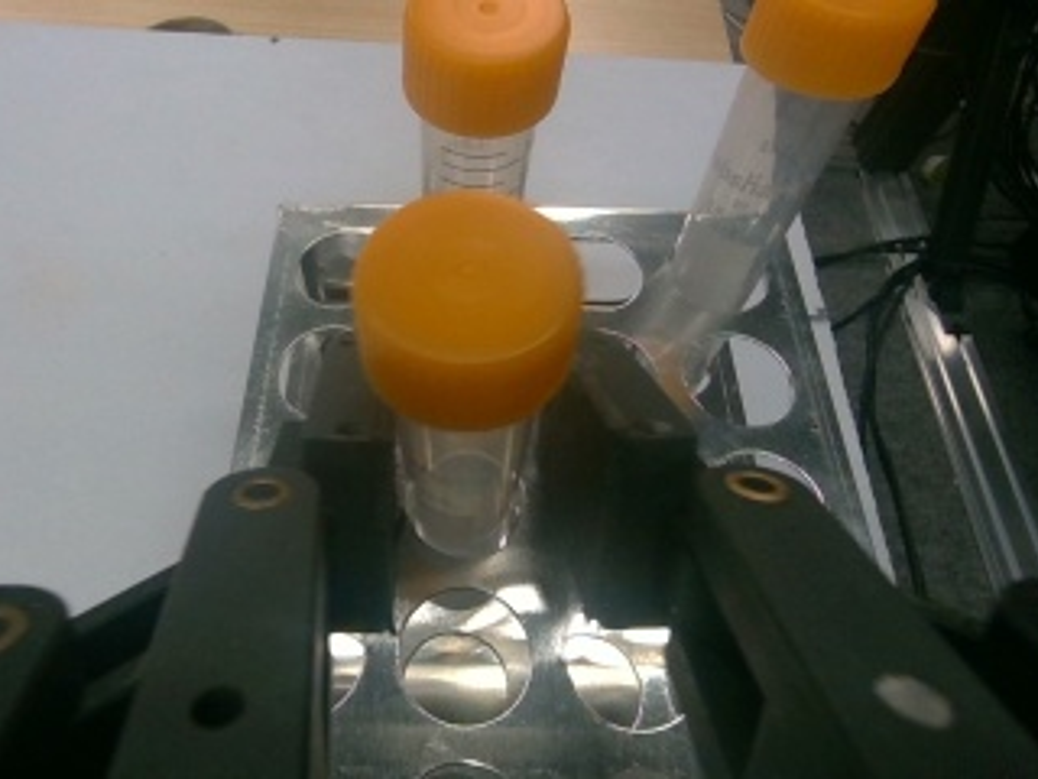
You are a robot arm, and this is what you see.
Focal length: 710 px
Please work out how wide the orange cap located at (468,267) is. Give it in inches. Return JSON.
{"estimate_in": 0.7}
